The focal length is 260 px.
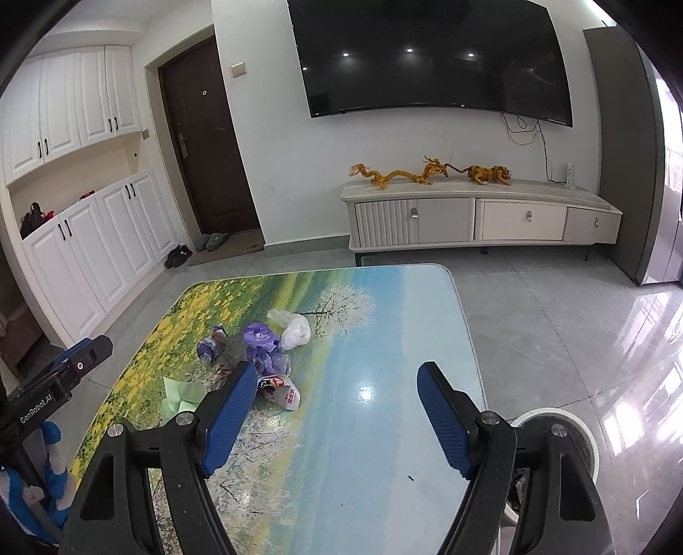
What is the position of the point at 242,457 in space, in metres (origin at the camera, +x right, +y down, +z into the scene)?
(-0.102, 0.173, 0.234)

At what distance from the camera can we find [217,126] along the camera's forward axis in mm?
1735

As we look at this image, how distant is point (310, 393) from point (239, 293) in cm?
29.4

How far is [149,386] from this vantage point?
33.4 cm

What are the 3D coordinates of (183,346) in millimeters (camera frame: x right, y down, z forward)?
(-272, 87, 403)

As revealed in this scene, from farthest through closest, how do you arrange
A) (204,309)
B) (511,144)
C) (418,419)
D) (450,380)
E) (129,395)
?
(511,144), (204,309), (129,395), (450,380), (418,419)

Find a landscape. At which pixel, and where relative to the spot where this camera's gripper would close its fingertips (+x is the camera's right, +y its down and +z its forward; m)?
(384, 325), offset (0.066, 0.002, 0.237)

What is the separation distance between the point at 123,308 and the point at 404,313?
2113 mm

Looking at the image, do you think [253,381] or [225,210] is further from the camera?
[225,210]

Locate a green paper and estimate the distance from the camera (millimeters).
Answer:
(182,395), 252 millimeters

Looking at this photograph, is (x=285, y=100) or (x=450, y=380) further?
(x=285, y=100)

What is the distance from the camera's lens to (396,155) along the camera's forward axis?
1242 millimetres

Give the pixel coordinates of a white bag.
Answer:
(297, 333)

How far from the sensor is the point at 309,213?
1528mm

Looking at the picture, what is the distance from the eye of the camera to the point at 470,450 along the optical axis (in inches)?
2.42

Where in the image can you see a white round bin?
(582, 435)

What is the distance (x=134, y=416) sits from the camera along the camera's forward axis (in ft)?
0.935

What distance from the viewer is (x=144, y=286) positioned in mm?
1789

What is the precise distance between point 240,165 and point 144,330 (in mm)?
1521

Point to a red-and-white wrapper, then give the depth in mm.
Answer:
[282, 391], 284 mm

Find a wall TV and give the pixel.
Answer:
[431, 56]

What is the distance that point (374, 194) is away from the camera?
1.125 meters

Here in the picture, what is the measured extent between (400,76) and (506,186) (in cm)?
77.9
